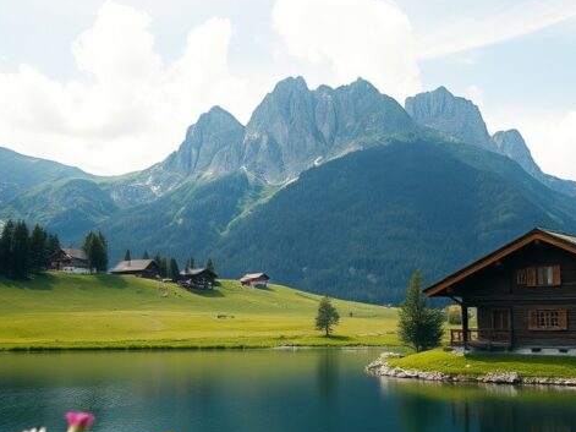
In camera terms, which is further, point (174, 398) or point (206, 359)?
point (206, 359)

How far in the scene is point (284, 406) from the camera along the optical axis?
3315cm

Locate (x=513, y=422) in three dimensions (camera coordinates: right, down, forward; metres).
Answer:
(9.05, 8.33, 26.55)

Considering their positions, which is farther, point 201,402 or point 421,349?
point 421,349

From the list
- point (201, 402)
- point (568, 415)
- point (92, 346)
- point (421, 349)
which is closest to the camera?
point (568, 415)

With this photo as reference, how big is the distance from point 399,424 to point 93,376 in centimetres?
2745

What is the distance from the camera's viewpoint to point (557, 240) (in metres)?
40.6

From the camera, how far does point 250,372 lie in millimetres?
49559

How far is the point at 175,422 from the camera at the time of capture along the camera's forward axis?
1152 inches

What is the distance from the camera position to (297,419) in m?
29.7

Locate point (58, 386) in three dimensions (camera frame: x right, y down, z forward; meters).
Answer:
(-14.04, 10.49, 43.21)

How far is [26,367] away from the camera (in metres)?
54.9

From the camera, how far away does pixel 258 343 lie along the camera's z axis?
77.7 m

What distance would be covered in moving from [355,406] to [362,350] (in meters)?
42.3

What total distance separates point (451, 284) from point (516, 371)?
826cm

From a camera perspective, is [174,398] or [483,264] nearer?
[174,398]

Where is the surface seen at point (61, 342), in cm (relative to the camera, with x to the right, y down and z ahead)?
(-2437, 1373, 7624)

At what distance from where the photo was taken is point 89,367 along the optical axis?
54.7 m

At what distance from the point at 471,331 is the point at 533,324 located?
4.61 m

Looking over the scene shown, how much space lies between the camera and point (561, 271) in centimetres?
4225

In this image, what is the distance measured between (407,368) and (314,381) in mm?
6581

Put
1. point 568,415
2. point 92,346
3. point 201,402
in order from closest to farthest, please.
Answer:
point 568,415 < point 201,402 < point 92,346

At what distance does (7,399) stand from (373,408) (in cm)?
1961
